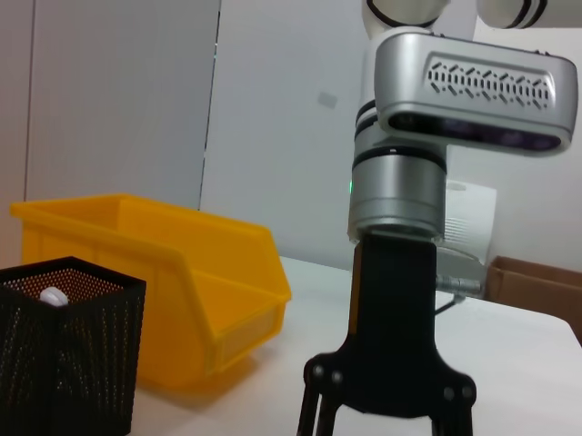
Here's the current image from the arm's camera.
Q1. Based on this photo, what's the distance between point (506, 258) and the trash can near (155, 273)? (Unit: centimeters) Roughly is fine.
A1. Around 262 cm.

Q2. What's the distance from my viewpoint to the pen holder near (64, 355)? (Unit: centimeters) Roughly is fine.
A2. Around 32 cm.

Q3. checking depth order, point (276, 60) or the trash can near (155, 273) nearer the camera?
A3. The trash can near (155, 273).

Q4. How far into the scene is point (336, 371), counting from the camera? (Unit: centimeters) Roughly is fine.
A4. Around 24 cm.

